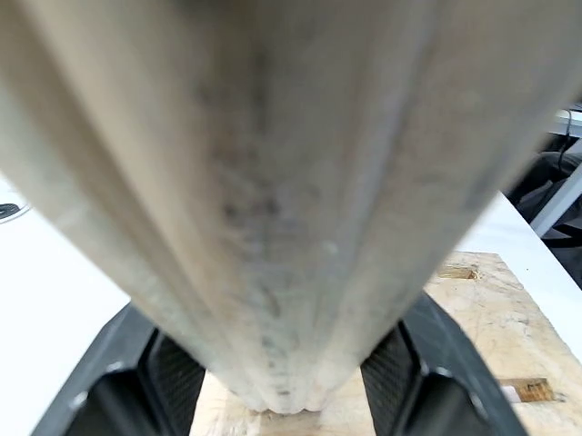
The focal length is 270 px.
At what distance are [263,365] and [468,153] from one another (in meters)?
0.06

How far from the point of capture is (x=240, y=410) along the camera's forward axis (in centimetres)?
10.0

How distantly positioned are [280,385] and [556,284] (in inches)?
11.50

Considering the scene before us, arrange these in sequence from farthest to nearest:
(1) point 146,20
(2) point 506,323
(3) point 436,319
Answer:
(2) point 506,323 > (3) point 436,319 > (1) point 146,20

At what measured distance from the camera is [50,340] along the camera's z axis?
0.17 m

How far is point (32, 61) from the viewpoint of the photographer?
0.090ft

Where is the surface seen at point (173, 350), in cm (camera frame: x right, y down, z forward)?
(-2.7, 2.7, 6.3)

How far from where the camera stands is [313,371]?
7.0 cm

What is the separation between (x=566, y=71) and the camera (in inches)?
1.10

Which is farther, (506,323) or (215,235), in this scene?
(506,323)

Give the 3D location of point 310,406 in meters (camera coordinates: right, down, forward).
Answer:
(0.006, 0.058, 0.092)

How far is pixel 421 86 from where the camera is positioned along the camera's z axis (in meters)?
0.03

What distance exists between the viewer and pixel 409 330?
0.194 feet

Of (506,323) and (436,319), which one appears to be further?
(506,323)

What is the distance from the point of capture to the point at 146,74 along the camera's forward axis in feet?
0.09

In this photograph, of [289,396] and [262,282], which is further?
[289,396]

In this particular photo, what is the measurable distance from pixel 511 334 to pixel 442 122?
0.597 feet

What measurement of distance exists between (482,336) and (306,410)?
119mm

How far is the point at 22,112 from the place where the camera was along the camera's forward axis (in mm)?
30

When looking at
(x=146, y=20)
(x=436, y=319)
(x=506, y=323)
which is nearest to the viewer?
(x=146, y=20)

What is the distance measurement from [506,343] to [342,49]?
18.8cm

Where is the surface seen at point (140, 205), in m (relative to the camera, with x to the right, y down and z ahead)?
(-0.020, -0.004, 0.037)
